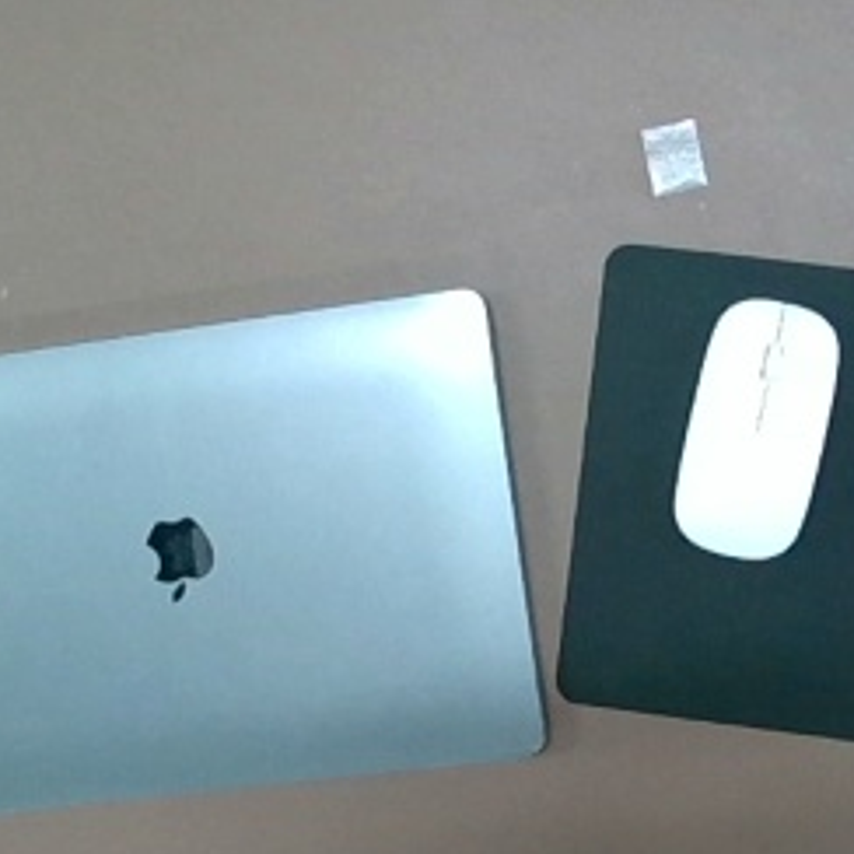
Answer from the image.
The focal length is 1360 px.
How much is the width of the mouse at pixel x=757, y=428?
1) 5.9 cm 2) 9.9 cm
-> 1)
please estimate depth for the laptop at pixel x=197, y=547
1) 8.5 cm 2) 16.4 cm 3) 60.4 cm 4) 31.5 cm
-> 3)
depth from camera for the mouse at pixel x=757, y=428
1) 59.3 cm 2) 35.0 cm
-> 1)
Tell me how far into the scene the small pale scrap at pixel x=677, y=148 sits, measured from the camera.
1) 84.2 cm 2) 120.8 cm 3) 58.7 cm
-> 3)
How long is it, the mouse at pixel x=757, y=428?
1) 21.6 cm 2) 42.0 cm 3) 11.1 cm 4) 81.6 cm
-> 3)
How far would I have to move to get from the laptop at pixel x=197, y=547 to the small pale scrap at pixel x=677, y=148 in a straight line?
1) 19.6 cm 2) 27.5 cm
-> 2)
